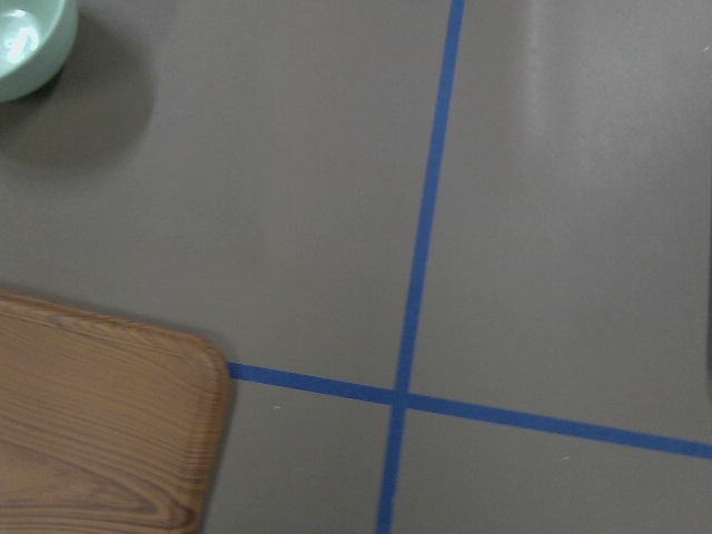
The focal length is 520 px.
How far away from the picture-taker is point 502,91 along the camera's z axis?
383mm

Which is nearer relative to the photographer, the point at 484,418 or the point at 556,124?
the point at 484,418

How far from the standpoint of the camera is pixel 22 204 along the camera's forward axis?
354 millimetres

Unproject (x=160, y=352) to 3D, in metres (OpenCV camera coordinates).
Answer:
(-0.124, 0.052, 0.327)

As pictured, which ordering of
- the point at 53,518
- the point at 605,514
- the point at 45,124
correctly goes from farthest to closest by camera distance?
the point at 45,124 > the point at 605,514 > the point at 53,518

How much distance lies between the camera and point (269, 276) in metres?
0.352

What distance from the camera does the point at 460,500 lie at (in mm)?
331

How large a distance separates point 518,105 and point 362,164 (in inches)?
4.93

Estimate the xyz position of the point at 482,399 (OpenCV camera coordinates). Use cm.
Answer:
(8.3, 8.6, 34.3)

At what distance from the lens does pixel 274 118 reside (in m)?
0.372

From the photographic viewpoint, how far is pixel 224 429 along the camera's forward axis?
0.333 metres

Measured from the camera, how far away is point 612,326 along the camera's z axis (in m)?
0.355

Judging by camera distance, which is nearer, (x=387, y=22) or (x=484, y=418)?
(x=484, y=418)

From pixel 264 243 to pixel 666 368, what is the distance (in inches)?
11.32

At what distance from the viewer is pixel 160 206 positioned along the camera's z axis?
357mm

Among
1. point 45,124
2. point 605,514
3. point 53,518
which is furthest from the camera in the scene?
point 45,124

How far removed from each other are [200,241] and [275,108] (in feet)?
0.362

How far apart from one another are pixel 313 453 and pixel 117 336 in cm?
14.5

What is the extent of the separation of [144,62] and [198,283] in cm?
16.9

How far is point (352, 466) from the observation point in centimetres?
33.2

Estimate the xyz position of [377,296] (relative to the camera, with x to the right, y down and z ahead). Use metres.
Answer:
(0.014, 0.018, 0.352)

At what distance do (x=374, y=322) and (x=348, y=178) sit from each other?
103mm

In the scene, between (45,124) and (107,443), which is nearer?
(107,443)
